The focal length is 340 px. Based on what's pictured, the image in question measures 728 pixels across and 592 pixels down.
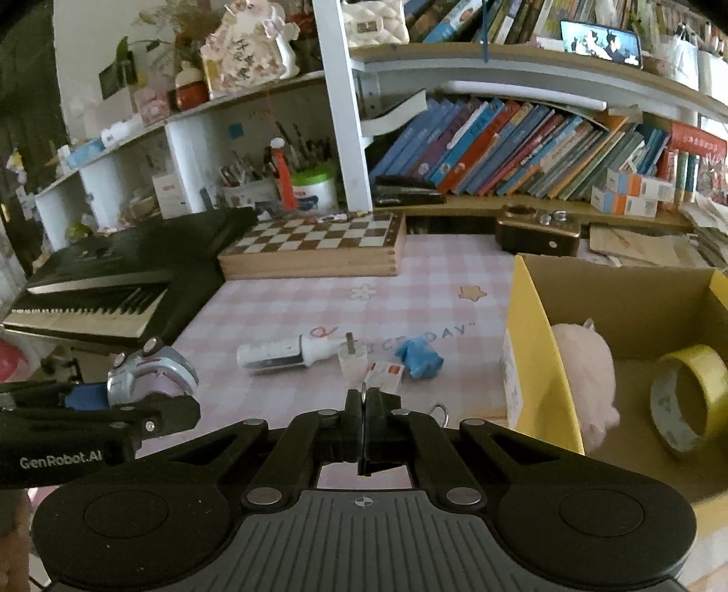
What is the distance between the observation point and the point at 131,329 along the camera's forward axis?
44.0cm

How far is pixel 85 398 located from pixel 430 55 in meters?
0.62

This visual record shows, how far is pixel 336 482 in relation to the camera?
0.24m

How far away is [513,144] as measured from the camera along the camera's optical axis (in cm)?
53.0

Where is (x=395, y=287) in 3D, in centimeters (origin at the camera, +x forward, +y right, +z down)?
(45.3, 3.9, -3.7)

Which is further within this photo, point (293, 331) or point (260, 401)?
point (293, 331)

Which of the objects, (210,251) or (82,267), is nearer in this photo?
(210,251)

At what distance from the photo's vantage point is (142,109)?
561mm

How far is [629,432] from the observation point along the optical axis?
22.2cm

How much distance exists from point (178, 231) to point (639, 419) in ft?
2.69

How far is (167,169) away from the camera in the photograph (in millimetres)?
717

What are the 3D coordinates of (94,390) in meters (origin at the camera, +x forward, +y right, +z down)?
(0.161, -0.172, 0.048)

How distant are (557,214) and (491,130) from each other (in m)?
0.21

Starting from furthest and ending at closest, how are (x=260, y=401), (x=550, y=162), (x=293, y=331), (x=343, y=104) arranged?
(x=550, y=162) > (x=343, y=104) > (x=293, y=331) > (x=260, y=401)

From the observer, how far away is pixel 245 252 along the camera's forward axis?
1.659 ft

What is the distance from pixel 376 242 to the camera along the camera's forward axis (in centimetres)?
46.3

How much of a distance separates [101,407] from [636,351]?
0.47 meters

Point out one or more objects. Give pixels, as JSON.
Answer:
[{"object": "thin metal ring", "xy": [363, 392]}]
